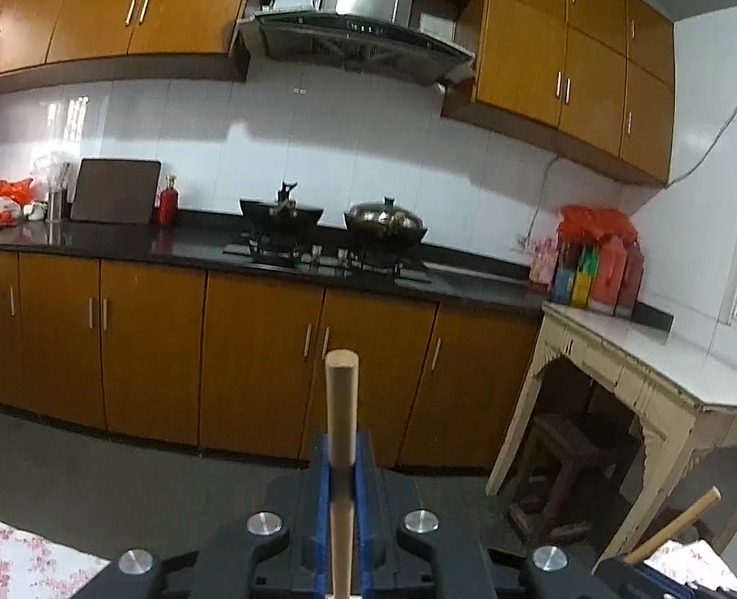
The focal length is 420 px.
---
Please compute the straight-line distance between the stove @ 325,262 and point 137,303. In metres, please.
approx 0.66 metres
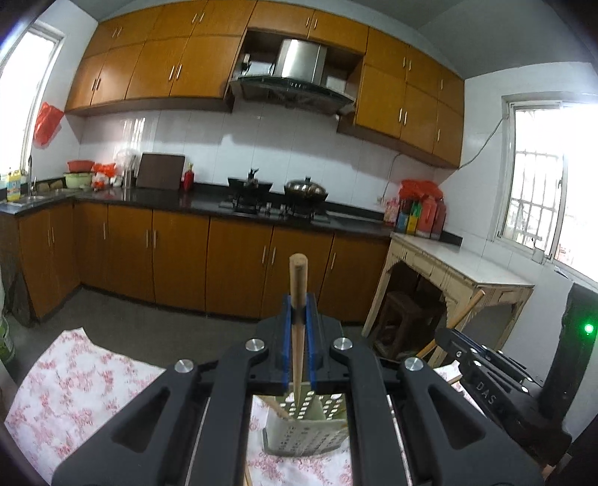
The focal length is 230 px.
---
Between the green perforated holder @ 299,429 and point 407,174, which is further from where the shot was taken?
Point 407,174 is deeper.
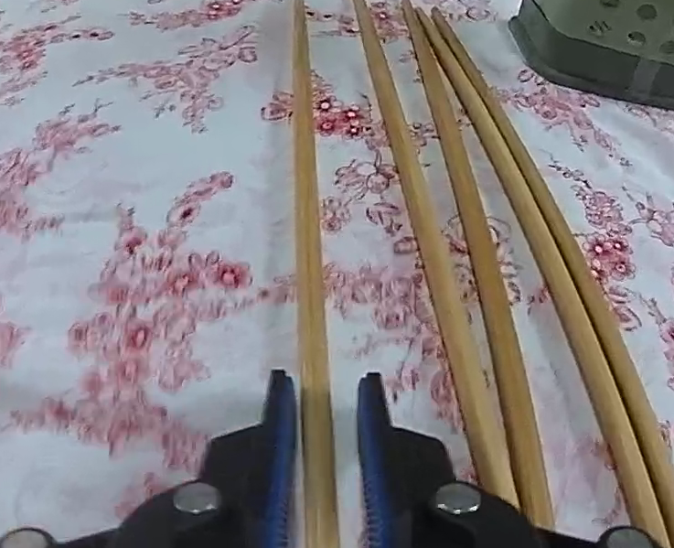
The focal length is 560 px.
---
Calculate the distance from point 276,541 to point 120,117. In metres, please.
They're about 0.17 metres apart.
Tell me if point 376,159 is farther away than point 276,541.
yes
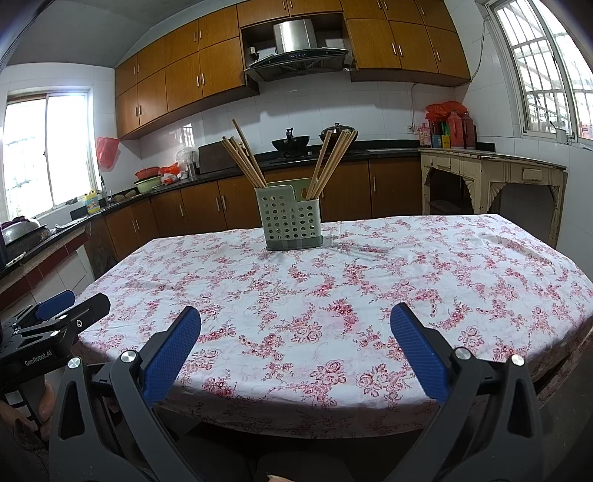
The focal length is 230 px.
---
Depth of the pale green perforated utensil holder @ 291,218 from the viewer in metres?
The pale green perforated utensil holder @ 291,218 sits about 0.48 metres away.
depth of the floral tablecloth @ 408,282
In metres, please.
The floral tablecloth @ 408,282 sits about 0.33 metres away.
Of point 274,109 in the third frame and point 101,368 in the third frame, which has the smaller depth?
Point 101,368 in the third frame.
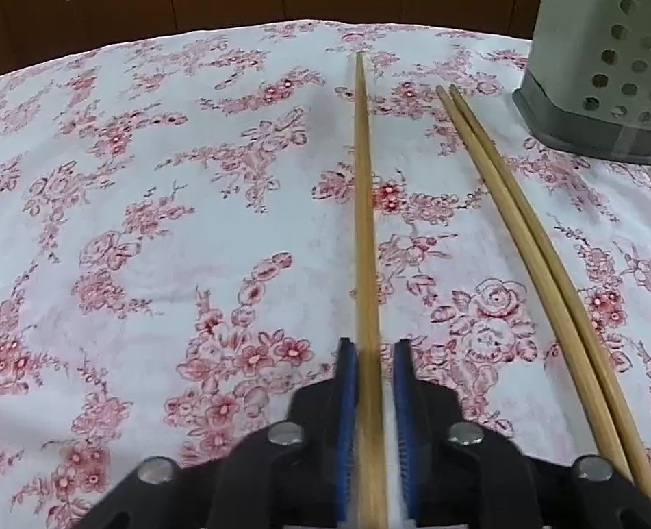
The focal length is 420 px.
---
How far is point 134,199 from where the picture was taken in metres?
Depth: 0.18 metres.
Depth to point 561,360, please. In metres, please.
That's 0.13 metres.
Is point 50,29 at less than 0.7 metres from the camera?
no
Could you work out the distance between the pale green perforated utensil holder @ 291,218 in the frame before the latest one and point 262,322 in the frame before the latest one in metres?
Just about 0.25 metres.
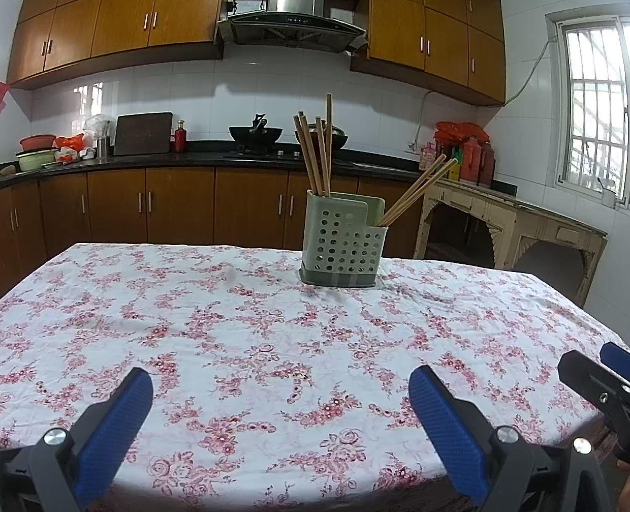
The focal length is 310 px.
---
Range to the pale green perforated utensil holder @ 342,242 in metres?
Close to 0.49 metres.
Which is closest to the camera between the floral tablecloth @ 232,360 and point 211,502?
I'd say point 211,502.
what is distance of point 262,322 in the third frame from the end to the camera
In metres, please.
Looks like 0.30 metres.
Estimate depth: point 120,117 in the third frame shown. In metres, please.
That's 0.19 metres.
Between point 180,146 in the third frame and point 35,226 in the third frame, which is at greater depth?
Point 180,146 in the third frame, I'd say.
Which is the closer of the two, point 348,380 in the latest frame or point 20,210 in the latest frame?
That's point 348,380 in the latest frame.
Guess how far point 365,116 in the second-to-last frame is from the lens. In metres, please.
Maybe 0.21 metres.
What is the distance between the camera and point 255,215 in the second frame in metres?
It's roughly 1.35 metres from the lens.
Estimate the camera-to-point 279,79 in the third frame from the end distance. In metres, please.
That's 1.82 metres.
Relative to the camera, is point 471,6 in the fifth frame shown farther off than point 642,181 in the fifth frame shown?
yes
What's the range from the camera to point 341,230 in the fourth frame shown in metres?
0.58 metres from the camera.
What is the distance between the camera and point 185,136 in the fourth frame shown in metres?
2.13 metres from the camera.
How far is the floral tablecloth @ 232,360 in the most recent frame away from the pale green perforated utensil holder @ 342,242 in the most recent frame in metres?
0.26 metres or so.
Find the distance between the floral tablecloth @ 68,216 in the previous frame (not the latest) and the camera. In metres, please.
Somewhere near 0.18 metres.
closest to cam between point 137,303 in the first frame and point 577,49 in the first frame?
The closer one is point 137,303 in the first frame.
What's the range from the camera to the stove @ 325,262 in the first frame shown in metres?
Roughly 1.43 metres from the viewpoint.
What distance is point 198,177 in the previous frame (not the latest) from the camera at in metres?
Roughly 0.19 metres.
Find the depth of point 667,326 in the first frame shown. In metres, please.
Close to 1.58 metres.
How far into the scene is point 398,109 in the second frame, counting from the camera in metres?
Estimated at 1.42 metres.
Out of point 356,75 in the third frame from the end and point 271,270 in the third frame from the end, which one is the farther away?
Point 356,75 in the third frame from the end lies farther out.
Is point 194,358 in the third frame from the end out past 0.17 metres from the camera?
yes
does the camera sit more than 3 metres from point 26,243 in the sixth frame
no
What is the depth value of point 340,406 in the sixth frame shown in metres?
Maybe 0.26 metres.
